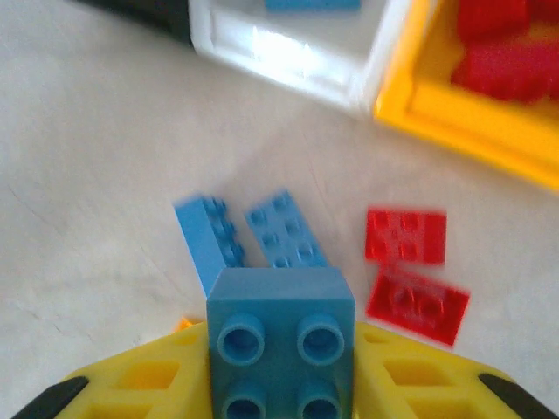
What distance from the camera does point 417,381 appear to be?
71 millimetres

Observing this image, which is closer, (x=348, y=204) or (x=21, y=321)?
(x=348, y=204)

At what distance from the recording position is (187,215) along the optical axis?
0.209m

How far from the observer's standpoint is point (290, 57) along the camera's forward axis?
0.637ft

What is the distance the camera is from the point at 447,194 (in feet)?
0.685

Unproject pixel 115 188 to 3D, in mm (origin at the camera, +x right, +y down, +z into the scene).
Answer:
(-120, -16, 257)

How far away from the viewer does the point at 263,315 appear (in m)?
0.072

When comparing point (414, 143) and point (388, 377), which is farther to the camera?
point (414, 143)

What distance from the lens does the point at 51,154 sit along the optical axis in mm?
271

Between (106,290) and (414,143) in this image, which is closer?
(414,143)

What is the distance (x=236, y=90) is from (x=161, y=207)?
0.100 meters

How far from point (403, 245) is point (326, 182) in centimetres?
6.4

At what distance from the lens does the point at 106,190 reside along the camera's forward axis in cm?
25.8

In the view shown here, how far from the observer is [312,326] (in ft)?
0.225

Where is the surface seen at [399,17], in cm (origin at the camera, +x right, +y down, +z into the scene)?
(5.6, -8.8, 15.4)

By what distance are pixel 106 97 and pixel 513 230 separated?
0.972 ft

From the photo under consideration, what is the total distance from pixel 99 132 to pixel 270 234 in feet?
0.535
